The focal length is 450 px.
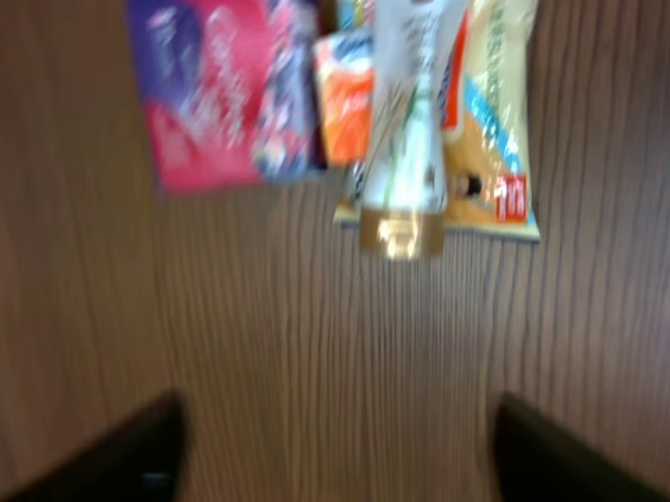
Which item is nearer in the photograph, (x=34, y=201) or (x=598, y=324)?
(x=598, y=324)

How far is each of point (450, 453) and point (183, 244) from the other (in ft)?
0.928

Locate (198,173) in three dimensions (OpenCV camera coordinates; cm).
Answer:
(-9.3, -5.3, 30.8)

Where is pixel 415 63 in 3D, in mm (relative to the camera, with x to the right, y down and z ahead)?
(43, -101, 241)

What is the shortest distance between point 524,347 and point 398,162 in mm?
180

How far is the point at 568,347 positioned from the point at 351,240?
0.565 ft

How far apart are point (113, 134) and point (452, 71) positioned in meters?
0.289

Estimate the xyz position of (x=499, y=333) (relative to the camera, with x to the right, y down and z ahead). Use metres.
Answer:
(0.119, 0.060, 0.328)

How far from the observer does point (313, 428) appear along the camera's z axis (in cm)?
40.1

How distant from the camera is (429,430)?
36.5 cm

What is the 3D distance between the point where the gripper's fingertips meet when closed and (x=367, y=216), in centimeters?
15.9

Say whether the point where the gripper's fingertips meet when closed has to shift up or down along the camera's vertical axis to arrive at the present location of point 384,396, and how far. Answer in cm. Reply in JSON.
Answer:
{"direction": "down", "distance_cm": 8.5}

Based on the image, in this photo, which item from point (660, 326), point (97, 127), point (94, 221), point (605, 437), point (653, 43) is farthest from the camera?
point (94, 221)

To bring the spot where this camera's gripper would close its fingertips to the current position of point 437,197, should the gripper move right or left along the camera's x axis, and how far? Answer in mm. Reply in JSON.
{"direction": "right", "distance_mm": 53}

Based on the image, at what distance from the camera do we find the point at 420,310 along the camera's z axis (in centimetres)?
34.2

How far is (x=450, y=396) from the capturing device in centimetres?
35.2

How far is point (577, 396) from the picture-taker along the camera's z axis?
1.057ft

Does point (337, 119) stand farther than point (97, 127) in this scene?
No

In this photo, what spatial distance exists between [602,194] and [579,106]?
57 mm

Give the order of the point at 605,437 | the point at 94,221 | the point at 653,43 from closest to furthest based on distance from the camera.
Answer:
1. the point at 653,43
2. the point at 605,437
3. the point at 94,221

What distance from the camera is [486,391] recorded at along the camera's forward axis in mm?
342

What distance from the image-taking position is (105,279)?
43.1 cm

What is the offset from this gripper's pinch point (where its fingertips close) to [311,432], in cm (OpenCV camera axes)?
(-2.1, 12.7, 30.7)

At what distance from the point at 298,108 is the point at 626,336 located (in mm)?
263

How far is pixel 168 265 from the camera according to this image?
404 mm

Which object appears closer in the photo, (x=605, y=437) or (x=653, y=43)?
(x=653, y=43)

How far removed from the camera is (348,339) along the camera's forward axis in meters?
0.367
